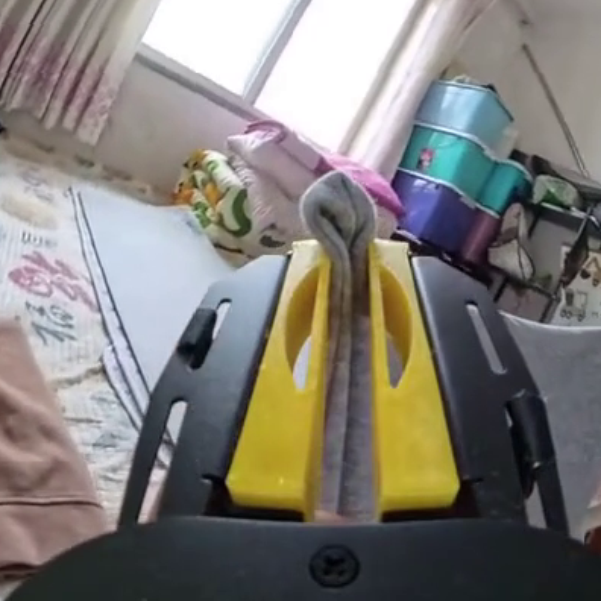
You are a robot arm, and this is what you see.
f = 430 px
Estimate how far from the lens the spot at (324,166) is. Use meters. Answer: About 1.99 m
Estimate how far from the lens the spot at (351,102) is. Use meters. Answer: About 3.19 m
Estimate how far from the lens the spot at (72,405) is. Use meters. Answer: About 0.70 m
